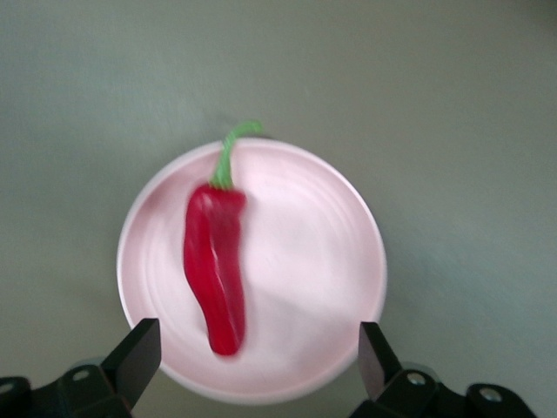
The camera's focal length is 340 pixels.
Question: Does reaching the chili pepper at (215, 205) mean moving the hand left or right?
a: left
b: right
Answer: a

Question: Does reaching the pink plate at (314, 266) mean moving the hand left or right?
a: right
b: left
Answer: a

Question: Would a 4 inches advance of the TCP along its approach vector fall short of the chili pepper?
a: Yes
b: No
Answer: b

Question: What's the approach-axis offset to the pink plate from the fingertips?
a: 4.1 inches
b: 7.9 inches
Answer: a

